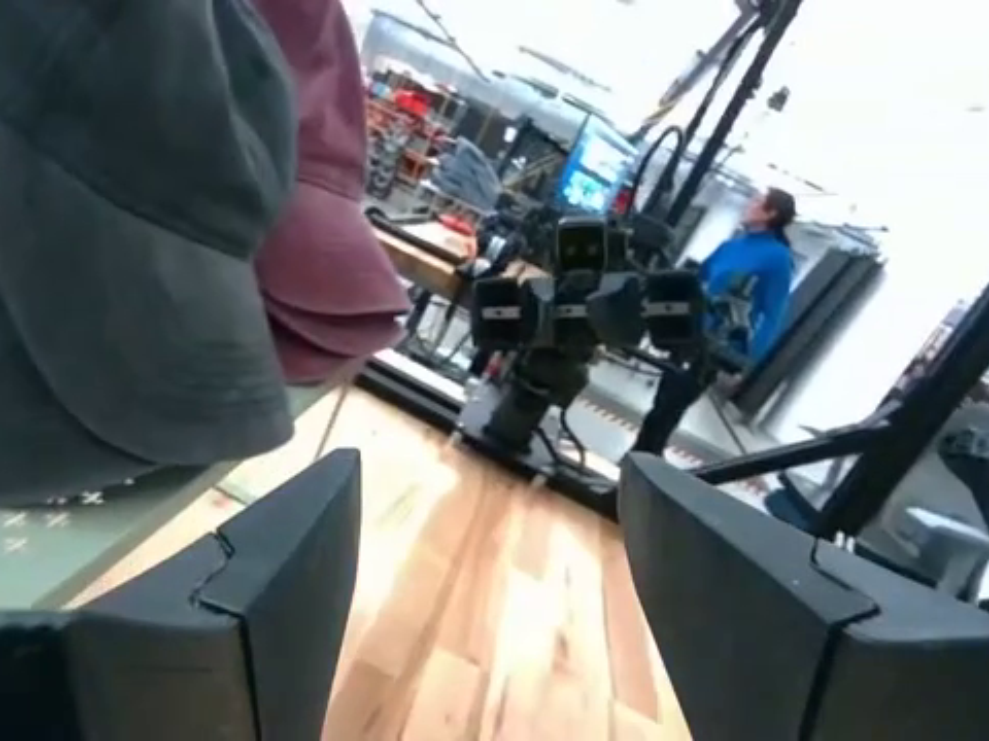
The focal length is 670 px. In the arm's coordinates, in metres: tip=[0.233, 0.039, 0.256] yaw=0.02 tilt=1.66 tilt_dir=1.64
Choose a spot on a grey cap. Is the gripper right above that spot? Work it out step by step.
Grey cap: at (38, 227)
Where the gripper would land: below the image
Error right in the image ~ -0.136 m
Error up in the image ~ 0.105 m
Image right, in the arm's axes = (cos(yaw), sin(yaw)) = (cos(0.02), sin(0.02)) = (1.000, 0.020)
Image up, in the arm's axes = (-sin(yaw), cos(yaw)) = (-0.020, 1.000)
Move = error right * image right + error up * image up = -0.136 * (1.000, 0.020) + 0.105 * (-0.020, 1.000) = (-0.138, 0.102) m
Target = tip + move = (0.233, 0.039) + (-0.138, 0.102) = (0.095, 0.141) m
Length of the move = sqrt((-0.138)**2 + 0.102**2) = 0.172 m
Lined up (within 0.02 m)? 0.172 >= 0.02, so no
